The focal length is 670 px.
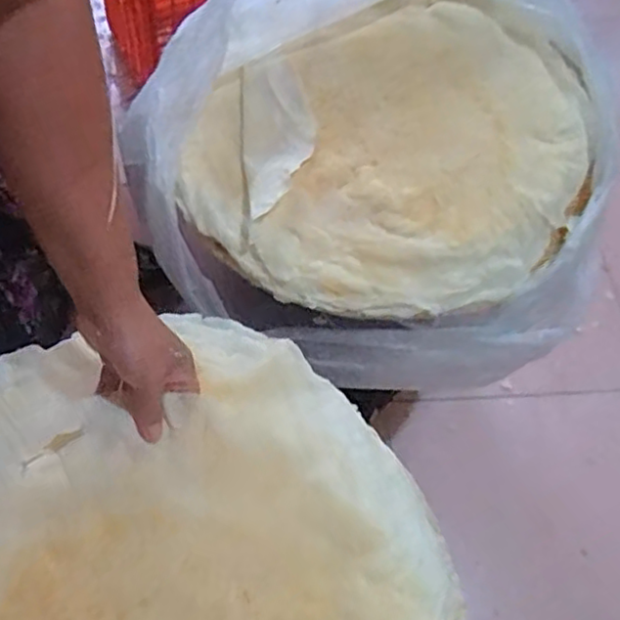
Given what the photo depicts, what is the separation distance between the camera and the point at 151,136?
0.69 m

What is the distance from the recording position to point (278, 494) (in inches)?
22.83

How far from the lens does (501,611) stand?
107.3 centimetres

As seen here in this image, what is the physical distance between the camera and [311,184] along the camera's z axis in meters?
0.77

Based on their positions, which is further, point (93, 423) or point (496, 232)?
point (496, 232)

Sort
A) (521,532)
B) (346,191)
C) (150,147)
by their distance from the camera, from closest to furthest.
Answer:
(150,147) < (346,191) < (521,532)

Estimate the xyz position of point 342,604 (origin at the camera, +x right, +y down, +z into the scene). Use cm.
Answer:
(2.7, 24.4, 55.5)

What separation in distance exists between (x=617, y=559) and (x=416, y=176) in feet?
2.50

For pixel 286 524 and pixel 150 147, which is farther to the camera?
pixel 150 147

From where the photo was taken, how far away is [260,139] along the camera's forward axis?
30.34 inches

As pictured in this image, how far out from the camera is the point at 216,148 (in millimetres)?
768

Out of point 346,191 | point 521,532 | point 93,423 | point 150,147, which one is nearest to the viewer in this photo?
point 93,423

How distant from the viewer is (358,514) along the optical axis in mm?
585

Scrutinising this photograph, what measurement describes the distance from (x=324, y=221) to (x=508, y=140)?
24.6 cm

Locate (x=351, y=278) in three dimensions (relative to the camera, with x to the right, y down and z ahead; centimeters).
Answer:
(4.3, -3.3, 71.3)

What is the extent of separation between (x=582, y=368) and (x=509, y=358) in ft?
2.02

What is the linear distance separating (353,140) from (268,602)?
516 millimetres

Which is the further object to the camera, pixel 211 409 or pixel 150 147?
pixel 150 147

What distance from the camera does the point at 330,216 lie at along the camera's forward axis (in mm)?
747

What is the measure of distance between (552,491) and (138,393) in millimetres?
892

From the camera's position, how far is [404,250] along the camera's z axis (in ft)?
2.41

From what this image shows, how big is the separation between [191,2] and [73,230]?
0.91 metres

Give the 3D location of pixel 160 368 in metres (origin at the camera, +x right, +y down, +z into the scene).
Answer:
(-0.119, 0.047, 0.531)
